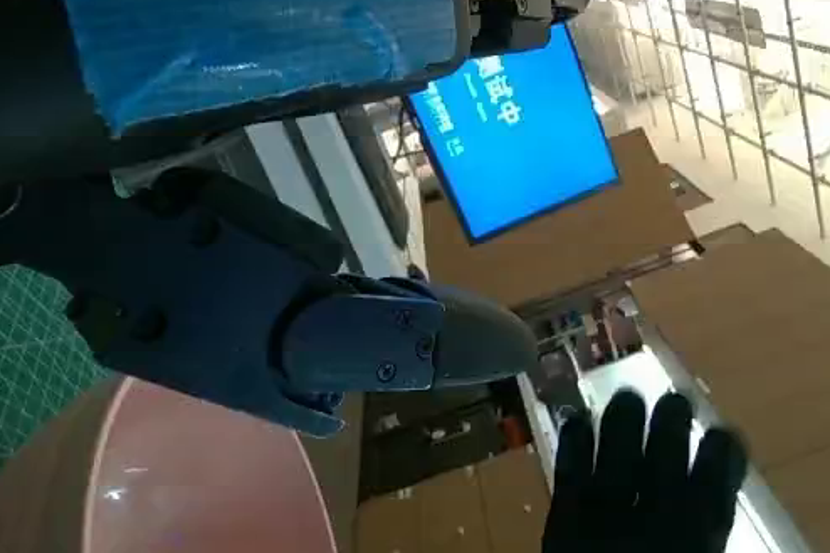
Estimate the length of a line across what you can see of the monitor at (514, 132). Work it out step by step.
Real span ≈ 33.4 cm
Edges: (435, 167), (591, 100)
Apparent span = √((591 − 435)² + (167 − 100)²) = 170 px
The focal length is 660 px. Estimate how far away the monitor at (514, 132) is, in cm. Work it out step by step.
Distance = focal length × real span ÷ apparent span = 660 × 33.4 ÷ 170 = 129.7 cm
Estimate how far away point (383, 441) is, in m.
3.087
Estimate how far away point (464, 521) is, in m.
2.577
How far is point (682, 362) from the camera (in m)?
2.851
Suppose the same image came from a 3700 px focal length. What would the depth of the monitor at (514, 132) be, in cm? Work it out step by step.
Distance = focal length × real span ÷ apparent span = 3700 × 33.4 ÷ 170 = 726.9 cm
